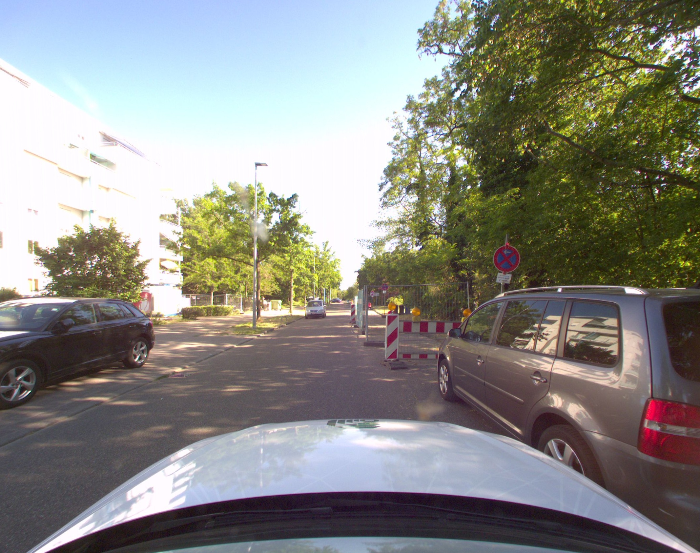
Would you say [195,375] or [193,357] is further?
[193,357]

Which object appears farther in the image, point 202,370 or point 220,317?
point 220,317

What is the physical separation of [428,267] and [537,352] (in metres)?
13.9

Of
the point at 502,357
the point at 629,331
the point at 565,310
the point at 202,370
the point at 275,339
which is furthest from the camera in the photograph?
the point at 275,339

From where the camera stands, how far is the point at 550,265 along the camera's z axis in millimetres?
8194

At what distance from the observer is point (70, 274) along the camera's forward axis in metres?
16.3

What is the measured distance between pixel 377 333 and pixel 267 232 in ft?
42.2

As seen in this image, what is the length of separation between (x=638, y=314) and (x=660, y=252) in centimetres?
697

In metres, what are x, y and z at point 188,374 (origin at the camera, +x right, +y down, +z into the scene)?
(-3.56, 2.12, 6.82)

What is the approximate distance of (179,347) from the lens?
10104 mm

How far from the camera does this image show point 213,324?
18603 mm

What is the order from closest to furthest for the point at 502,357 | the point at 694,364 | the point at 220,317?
the point at 694,364 → the point at 502,357 → the point at 220,317

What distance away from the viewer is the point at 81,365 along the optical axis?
5.72 meters

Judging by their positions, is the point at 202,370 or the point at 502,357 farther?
the point at 202,370

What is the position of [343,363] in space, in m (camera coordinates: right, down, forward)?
(-0.16, 2.06, 7.44)

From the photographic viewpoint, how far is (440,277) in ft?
48.7

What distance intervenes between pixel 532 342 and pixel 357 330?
12.8 metres

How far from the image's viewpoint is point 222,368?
722 centimetres

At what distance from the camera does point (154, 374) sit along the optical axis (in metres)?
6.58

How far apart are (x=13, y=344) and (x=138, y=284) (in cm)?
1310

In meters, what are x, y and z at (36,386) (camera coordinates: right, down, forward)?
(-4.91, 1.70, 4.84)

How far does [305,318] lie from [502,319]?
25775 mm

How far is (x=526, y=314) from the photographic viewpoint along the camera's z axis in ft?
9.72
